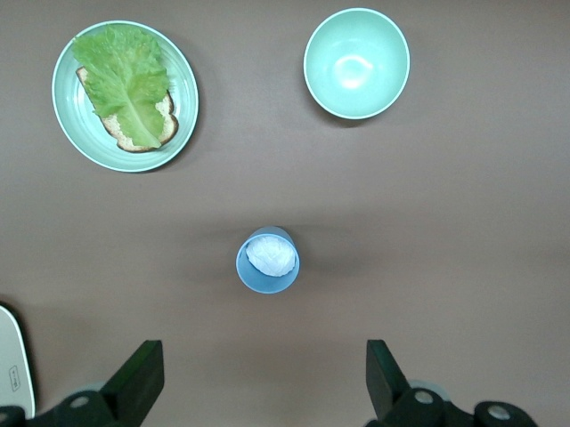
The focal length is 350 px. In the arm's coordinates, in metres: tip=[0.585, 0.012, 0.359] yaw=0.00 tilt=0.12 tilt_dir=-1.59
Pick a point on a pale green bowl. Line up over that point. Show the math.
Pale green bowl: pixel (357, 53)
Spot straight below the gripper: (281, 209)
Error right in the image ≈ 0.109 m
Error up in the image ≈ 0.217 m
Image right, in the arm's axes = (cos(yaw), sin(yaw)) = (cos(0.00), sin(0.00)) = (1.000, 0.000)
Image up, in the arm's axes = (-sin(yaw), cos(yaw)) = (0.000, 1.000)
Move = error right × image right + error up × image up = 0.109 × (1.000, 0.000) + 0.217 × (0.000, 1.000) = (0.109, 0.217) m
Goal = tip + move = (0.585, 0.012) + (0.109, 0.217) = (0.694, 0.229) m
Distance to move = √(0.109² + 0.217²) = 0.243 m
Already lined up (within 0.02 m)? 0.243 ≥ 0.02, so no
